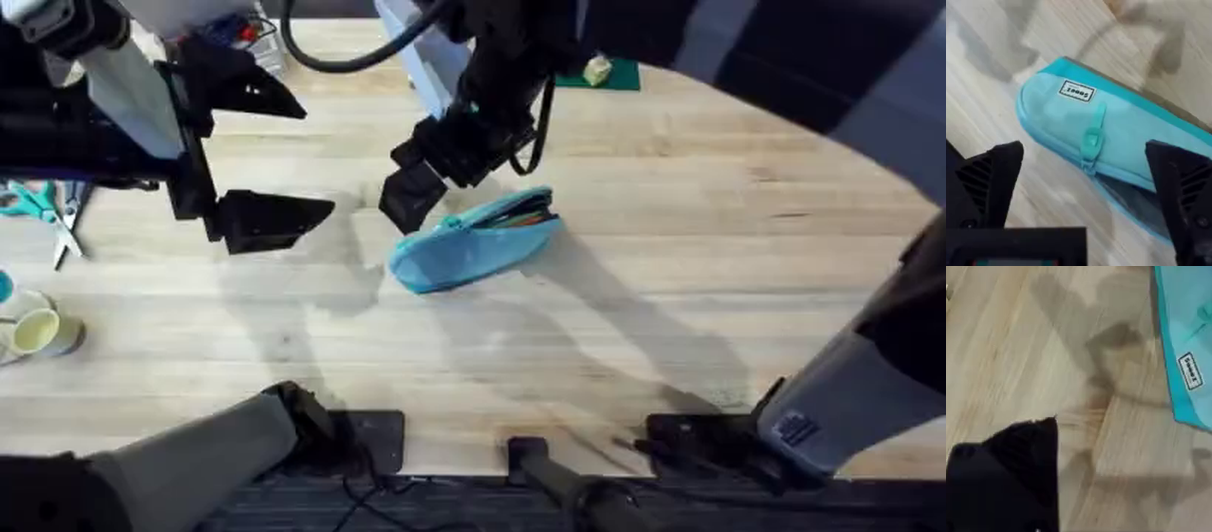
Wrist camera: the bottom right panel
the spot at 1122,493 distance to camera (inches): 15.1
the spot at 1157,418 distance to camera (inches): 15.6
the pouch near 1206,332 distance to camera (inches): 13.2
the spot at 947,307 distance to camera (inches): 18.6
the spot at 1012,269 distance to camera (inches): 18.5
